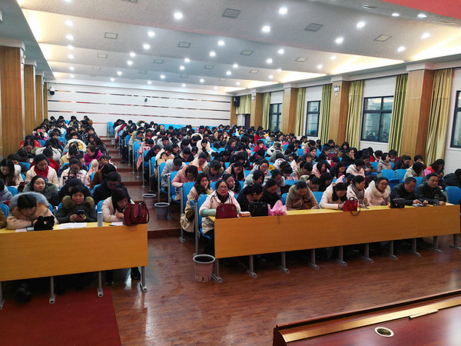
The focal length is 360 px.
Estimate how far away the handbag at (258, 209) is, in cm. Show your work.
Endpoints: (248, 209), (268, 209)
Real size ≈ 25.9 cm
Apparent size = 268 − 248 = 20 px
Depth = focal length × real size ÷ apparent size = 360 × 25.9 ÷ 20 = 466.2 cm
